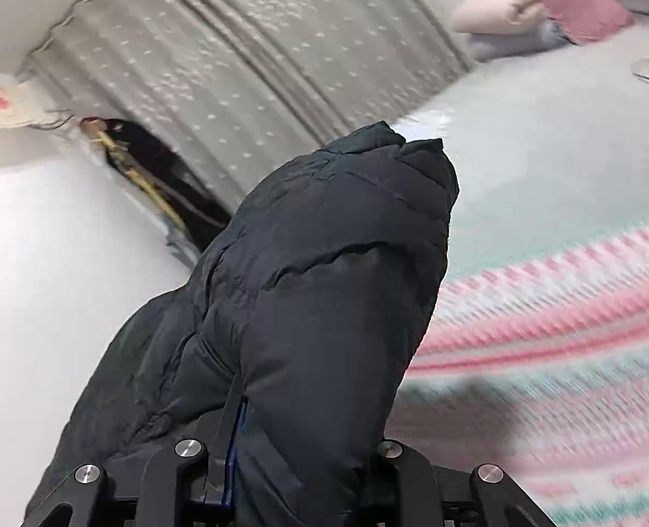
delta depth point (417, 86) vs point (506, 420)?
220 centimetres
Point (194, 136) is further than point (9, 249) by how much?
128 centimetres
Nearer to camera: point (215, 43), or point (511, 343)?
point (511, 343)
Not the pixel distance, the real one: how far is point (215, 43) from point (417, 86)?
160 centimetres
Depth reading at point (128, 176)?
215 centimetres
